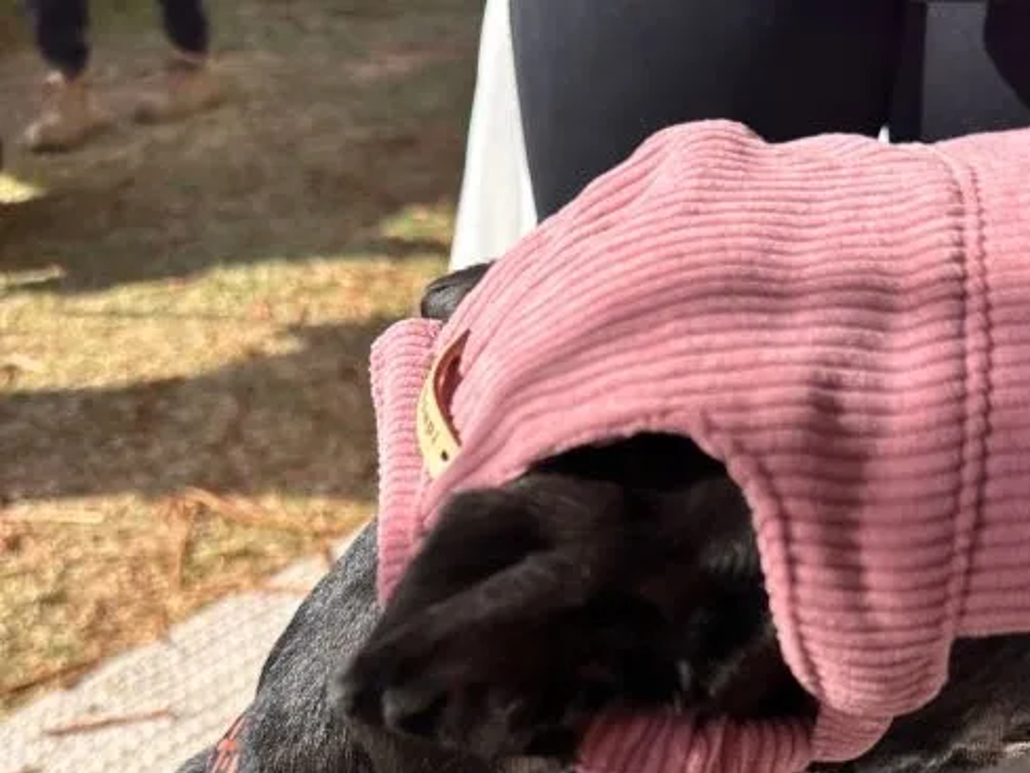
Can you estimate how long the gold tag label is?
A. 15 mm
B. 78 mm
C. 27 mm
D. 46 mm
D
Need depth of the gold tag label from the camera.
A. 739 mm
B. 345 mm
A
